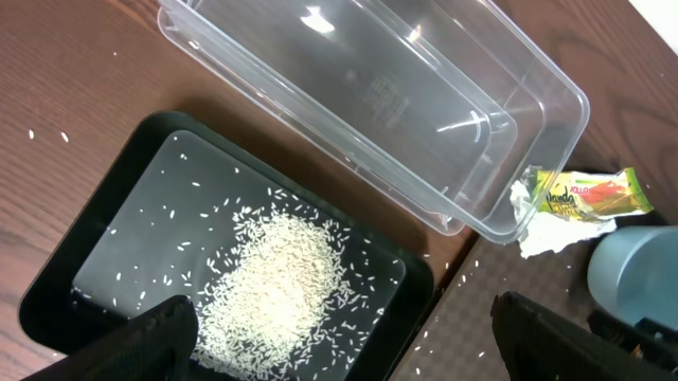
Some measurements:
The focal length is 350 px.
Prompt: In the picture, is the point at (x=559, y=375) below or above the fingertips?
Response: The point at (x=559, y=375) appears below the fingertips in the picture.

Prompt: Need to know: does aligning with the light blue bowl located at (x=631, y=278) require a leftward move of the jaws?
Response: no

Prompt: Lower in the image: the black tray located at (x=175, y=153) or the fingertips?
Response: The fingertips are lower in the image.

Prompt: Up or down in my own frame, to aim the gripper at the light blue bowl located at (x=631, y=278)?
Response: Move the gripper down.

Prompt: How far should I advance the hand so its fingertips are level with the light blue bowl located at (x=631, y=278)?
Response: About 20.2 centimetres, forward only.

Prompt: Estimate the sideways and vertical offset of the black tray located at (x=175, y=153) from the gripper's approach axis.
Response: Shift 13.5 centimetres left and 2.4 centimetres down.

